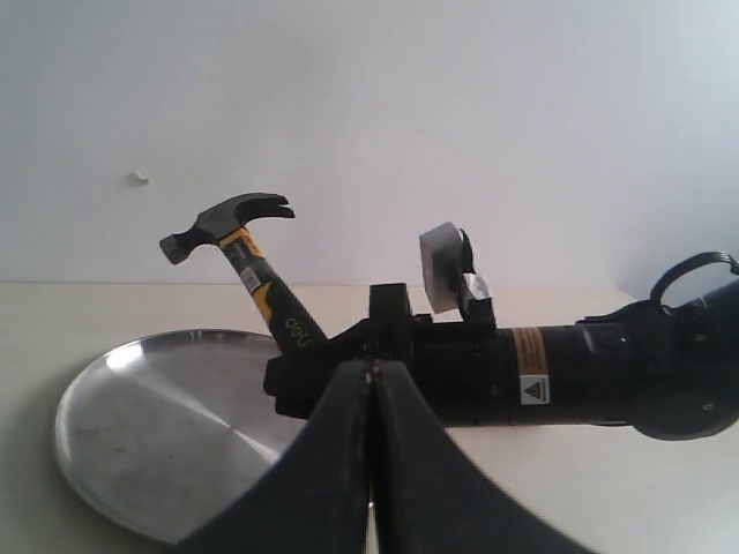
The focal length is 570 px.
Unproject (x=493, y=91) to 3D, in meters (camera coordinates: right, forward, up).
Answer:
(0.166, 0.748, 0.209)

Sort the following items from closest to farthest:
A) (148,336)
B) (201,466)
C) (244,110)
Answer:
(201,466), (148,336), (244,110)

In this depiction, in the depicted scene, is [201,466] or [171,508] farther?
[201,466]

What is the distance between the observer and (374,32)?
2.088ft

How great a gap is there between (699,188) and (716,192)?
0.058 metres

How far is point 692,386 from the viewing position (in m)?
0.281

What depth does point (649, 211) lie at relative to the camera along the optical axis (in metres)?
1.014

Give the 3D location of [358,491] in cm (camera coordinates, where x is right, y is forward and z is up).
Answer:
(-0.1, 7.5, -3.2)

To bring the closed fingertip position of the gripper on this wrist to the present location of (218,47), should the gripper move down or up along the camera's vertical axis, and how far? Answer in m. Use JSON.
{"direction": "up", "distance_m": 0.235}

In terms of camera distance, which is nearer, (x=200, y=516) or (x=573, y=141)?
(x=200, y=516)

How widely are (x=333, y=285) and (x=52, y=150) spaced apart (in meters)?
0.372

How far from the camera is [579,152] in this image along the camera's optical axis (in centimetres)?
87.1

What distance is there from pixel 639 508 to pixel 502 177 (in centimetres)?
47.0

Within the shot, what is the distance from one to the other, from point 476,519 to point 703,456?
660 millimetres

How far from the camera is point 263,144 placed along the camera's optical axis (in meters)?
0.640

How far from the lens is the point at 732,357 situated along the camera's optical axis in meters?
0.277

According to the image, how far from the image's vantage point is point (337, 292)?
765 mm

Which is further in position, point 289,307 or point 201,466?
point 201,466

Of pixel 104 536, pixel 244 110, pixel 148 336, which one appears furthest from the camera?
pixel 244 110

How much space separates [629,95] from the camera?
86.1 cm

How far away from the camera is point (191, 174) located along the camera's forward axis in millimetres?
620

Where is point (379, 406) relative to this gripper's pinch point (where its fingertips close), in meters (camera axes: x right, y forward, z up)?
(0.000, -0.023, 0.006)

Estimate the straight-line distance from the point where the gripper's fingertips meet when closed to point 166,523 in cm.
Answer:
30.6

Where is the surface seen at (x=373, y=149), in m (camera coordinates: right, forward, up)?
(0.008, 0.707, 0.127)

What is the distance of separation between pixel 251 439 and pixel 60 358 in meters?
0.188

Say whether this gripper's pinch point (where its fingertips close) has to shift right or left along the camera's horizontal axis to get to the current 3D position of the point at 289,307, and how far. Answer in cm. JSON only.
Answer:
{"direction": "left", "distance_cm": 5.1}

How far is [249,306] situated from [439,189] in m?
0.305
